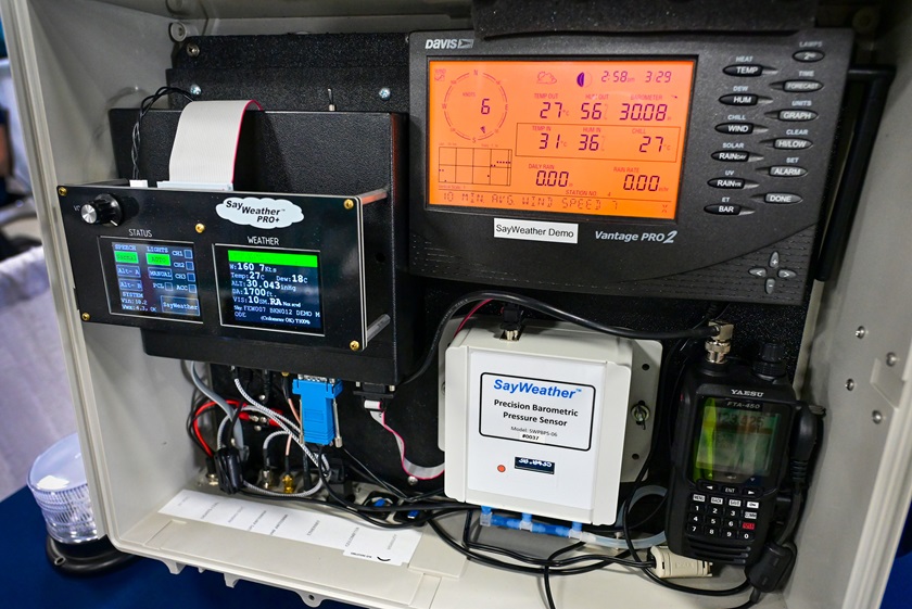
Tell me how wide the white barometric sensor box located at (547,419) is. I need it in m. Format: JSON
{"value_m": 0.136}
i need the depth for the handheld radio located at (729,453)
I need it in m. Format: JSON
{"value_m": 0.470}
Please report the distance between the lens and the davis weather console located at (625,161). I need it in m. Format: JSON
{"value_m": 0.446}
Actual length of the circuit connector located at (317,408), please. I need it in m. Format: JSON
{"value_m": 0.051}
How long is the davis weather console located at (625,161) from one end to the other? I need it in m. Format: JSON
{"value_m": 0.251}
